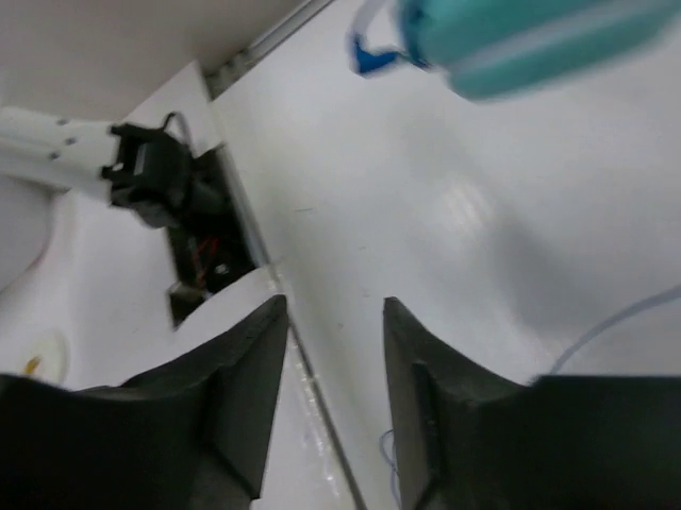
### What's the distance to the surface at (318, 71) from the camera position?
~53.2 centimetres

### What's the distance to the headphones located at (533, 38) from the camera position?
~10.2 centimetres

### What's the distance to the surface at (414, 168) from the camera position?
~42.7 centimetres

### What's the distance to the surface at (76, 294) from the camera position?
~60.1 centimetres

